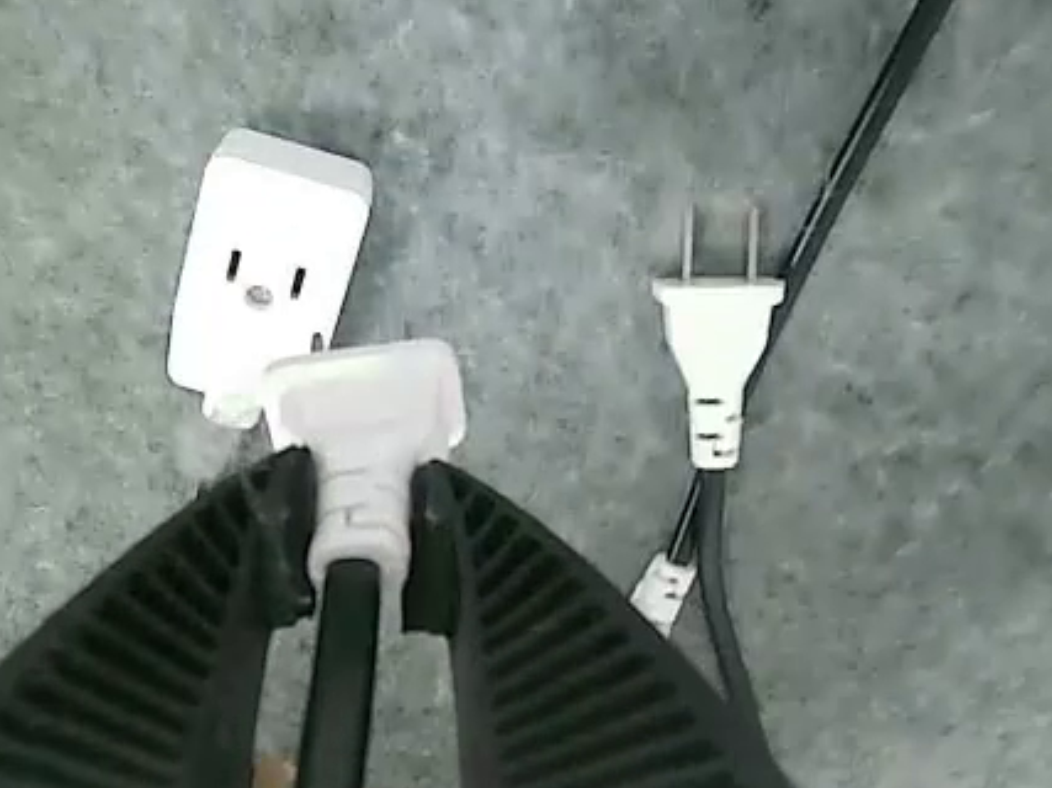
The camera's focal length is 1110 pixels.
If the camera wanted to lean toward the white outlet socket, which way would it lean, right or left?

left

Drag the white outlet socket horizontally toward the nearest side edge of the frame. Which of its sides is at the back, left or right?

right

